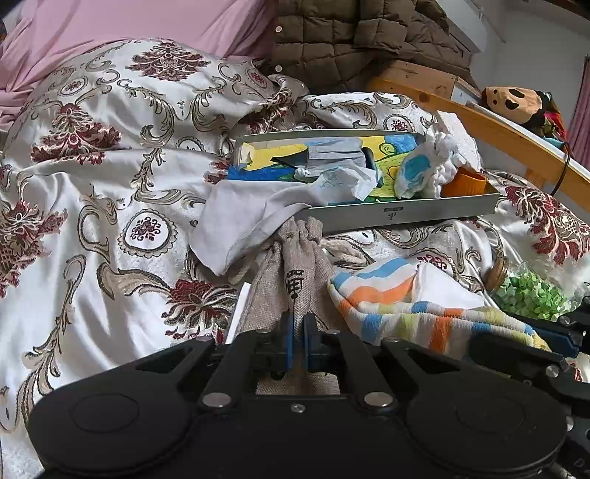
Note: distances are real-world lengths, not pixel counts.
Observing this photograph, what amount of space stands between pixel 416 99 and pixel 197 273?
616 millimetres

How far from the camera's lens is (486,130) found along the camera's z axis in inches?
16.84

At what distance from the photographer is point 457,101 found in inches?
20.12

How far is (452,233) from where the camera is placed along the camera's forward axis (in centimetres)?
29.3

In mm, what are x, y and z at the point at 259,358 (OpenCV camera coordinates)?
(-14, 37, 93)

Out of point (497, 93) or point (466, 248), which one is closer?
point (466, 248)

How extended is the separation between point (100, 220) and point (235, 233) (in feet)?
0.47

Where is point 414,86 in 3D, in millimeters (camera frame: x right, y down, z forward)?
(289, -419, 550)

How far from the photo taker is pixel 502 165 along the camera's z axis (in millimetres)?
425

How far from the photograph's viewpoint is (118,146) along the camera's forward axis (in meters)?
0.33

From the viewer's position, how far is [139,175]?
1.118 feet

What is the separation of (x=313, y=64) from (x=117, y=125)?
527 mm

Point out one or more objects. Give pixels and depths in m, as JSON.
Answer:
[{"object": "grey metal tray", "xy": [398, 214], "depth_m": 0.299}, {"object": "white-blue fluffy toy", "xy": [423, 170], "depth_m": 0.323}, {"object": "wooden bed rail", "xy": [516, 140], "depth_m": 0.377}, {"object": "orange cup", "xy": [464, 184], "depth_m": 0.305}, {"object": "brown quilted jacket", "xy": [361, 33], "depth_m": 0.521}, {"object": "grey cloth", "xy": [257, 210], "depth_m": 0.250}]

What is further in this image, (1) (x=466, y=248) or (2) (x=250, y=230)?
(1) (x=466, y=248)

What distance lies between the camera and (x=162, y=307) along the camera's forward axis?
7.77 inches

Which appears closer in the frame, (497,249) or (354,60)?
(497,249)

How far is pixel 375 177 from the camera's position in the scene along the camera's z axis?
303 mm

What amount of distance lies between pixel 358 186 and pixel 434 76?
51.0 centimetres
